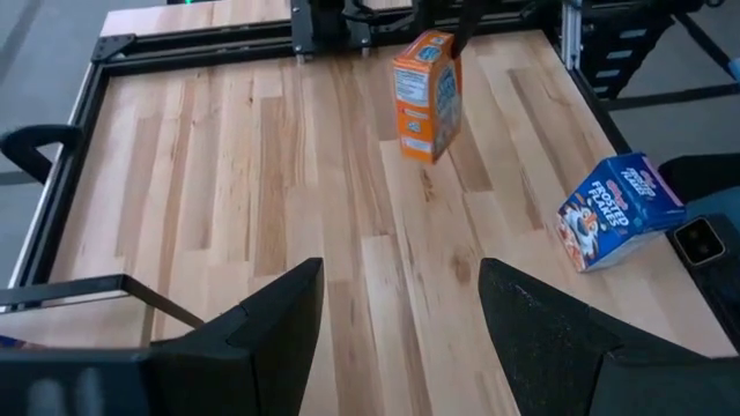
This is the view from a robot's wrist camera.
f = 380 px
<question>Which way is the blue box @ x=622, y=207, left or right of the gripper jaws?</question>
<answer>Right.</answer>
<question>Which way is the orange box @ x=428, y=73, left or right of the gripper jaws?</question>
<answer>Right.</answer>
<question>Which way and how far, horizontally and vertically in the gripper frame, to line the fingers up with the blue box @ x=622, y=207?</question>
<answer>Right: 218 mm, then down: 58 mm.</answer>
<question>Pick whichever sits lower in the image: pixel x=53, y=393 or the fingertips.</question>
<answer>Pixel x=53, y=393.</answer>
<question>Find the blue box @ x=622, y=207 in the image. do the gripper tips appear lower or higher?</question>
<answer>Lower.</answer>
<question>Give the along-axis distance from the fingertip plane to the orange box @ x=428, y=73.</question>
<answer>Approximately 263 mm.</answer>
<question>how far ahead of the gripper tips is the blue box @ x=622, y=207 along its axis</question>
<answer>Approximately 226 mm.</answer>
